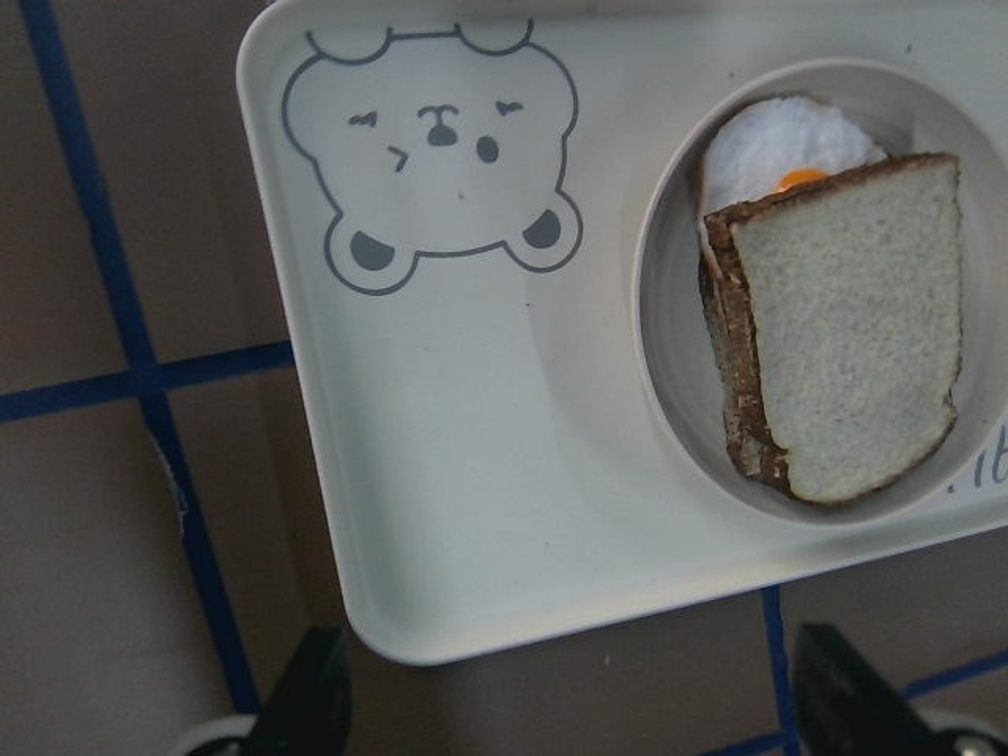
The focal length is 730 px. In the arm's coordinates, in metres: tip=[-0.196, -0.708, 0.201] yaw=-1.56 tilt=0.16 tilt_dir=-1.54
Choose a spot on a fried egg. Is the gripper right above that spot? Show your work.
Fried egg: pixel (786, 144)
Going straight down, the gripper lands at: (486, 486)
Error right in the image ≈ 0.116 m
Error up in the image ≈ 0.132 m
Image right, in the arm's axes = (cos(yaw), sin(yaw)) = (cos(-1.56), sin(-1.56)) = (0.011, -1.000)
Image up, in the arm's axes = (-sin(yaw), cos(yaw)) = (1.000, 0.011)
Move = error right × image right + error up × image up = 0.116 × (0.011, -1.000) + 0.132 × (1.000, 0.011) = (0.133, -0.115) m
Target = tip + move = (-0.196, -0.708) + (0.133, -0.115) = (-0.063, -0.823) m
Distance to move = √(0.133² + (-0.115)²) = 0.176 m
Lined up (within 0.02 m)? 0.176 ≥ 0.02, so no
